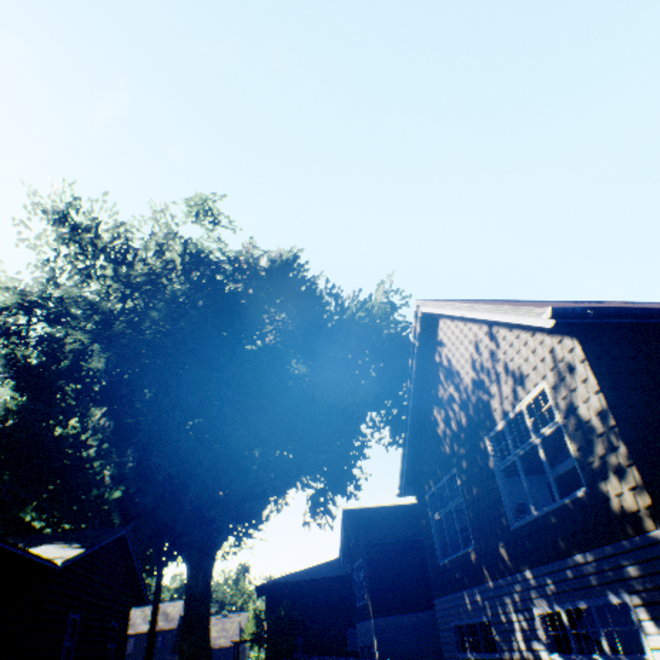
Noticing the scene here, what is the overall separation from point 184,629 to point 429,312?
24451 millimetres

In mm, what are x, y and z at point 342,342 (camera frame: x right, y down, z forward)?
(1063, 967, 33951)

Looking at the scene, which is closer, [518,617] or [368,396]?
[518,617]

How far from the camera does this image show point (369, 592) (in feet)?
74.8

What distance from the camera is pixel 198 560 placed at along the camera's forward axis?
94.3 feet

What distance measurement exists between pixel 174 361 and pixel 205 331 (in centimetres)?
272

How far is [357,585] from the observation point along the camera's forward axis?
2639 centimetres

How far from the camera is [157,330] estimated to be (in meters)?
29.0

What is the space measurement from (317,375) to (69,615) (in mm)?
20476

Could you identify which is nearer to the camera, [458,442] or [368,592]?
[458,442]

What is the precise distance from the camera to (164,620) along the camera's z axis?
3132 inches

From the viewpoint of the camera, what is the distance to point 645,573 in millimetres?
6072

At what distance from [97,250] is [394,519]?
2359 centimetres

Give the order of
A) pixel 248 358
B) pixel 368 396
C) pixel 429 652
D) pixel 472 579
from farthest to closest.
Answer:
pixel 368 396
pixel 248 358
pixel 429 652
pixel 472 579

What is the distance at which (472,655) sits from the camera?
1139 cm

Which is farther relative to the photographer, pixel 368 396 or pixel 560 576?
pixel 368 396

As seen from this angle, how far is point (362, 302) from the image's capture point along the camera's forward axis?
30.8 metres

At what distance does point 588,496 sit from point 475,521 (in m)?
4.56

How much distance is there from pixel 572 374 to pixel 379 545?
772 inches

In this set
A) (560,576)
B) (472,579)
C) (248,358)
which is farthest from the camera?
(248,358)

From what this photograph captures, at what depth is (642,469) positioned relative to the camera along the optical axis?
624cm

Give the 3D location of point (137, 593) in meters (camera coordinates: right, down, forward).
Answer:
(-9.16, 12.69, 22.69)

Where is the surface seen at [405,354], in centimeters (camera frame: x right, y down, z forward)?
(481, 153, 2829)
